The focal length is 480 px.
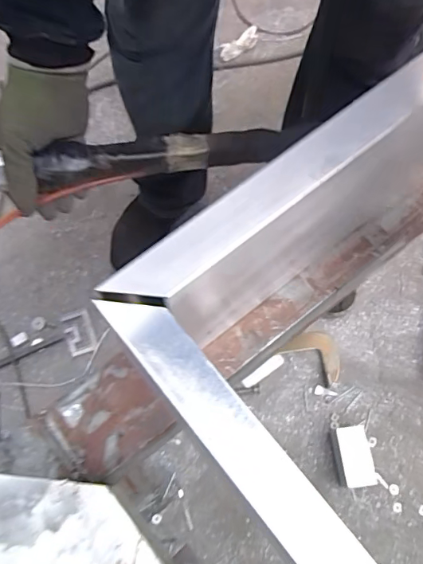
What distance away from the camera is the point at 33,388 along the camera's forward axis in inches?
35.08

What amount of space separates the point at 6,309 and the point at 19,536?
0.740 m

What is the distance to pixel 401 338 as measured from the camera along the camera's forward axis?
0.942 metres

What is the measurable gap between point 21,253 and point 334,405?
2.296 ft

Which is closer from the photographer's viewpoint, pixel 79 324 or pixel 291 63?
pixel 79 324

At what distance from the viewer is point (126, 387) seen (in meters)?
0.400

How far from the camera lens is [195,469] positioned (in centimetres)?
83.7

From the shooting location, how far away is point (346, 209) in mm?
472

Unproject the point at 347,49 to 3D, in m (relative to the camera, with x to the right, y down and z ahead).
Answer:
(0.162, -0.273, 0.621)

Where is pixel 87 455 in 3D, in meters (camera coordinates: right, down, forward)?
(-0.102, 0.142, 0.378)

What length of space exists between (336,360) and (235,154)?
49.4 centimetres

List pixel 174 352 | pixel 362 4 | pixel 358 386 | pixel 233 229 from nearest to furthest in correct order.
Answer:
1. pixel 174 352
2. pixel 233 229
3. pixel 362 4
4. pixel 358 386

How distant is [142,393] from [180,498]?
0.505 meters

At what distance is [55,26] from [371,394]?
0.759 m

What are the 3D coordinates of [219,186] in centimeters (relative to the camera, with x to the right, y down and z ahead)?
(1.6, -20.0, 106.4)

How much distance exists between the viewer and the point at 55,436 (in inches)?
15.08

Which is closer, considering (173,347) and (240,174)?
(173,347)

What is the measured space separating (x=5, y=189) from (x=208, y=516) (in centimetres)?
61.6

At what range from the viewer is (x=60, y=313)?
0.959m

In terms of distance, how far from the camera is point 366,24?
0.589 metres

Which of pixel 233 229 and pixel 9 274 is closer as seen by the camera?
pixel 233 229

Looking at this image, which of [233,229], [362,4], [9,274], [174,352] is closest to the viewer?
[174,352]

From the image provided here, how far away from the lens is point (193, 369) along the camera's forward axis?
0.845ft
